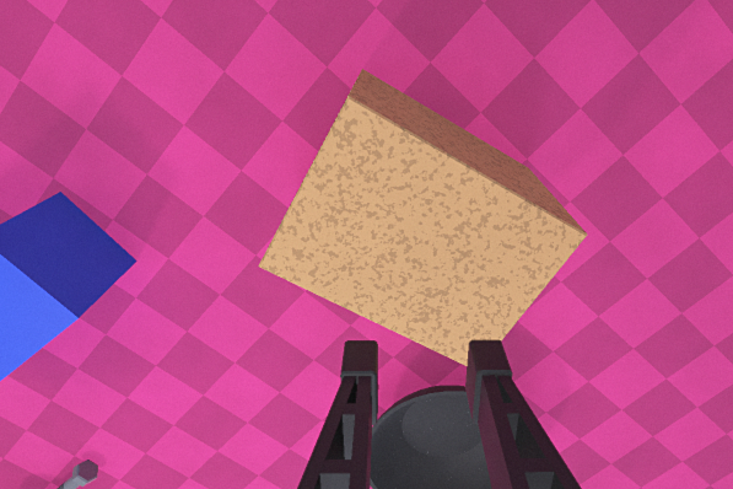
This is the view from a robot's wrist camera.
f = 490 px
1. sideways offset the bolt vs gripper
(a) right by 0.24 m
(b) left by 0.24 m
b
2. sideways offset the bowl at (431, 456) vs gripper
(a) right by 0.02 m
(b) left by 0.02 m
a
3. sideways offset the spot at (213, 458) vs gripper
(a) left by 0.15 m
(b) right by 0.15 m
a
4. In the tool frame, what's the up-or-down component of the offset to the box at (420, 225) from the tool axis? A rough figure will do.
up by 0.02 m
5. The bolt is how far from the camera?
(a) 0.20 m
(b) 0.36 m
b
6. what depth is the bowl at
(a) 0.26 m
(b) 0.52 m
(c) 0.37 m
(d) 0.74 m
c
